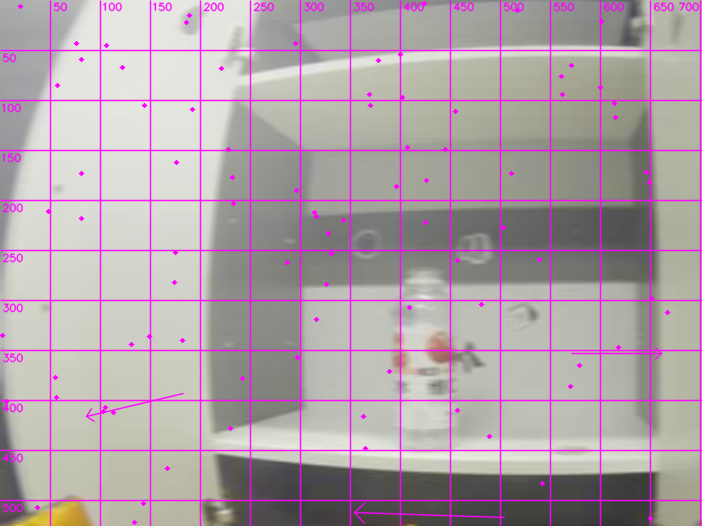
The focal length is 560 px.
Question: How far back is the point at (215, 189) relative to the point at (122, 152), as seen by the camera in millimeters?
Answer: 152 mm.

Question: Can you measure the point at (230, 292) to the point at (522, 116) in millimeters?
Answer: 433 mm.

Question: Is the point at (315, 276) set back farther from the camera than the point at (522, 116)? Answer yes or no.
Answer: Yes.

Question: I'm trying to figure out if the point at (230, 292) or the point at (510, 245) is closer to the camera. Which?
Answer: The point at (230, 292).

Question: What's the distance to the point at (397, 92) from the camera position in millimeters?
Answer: 609 mm.

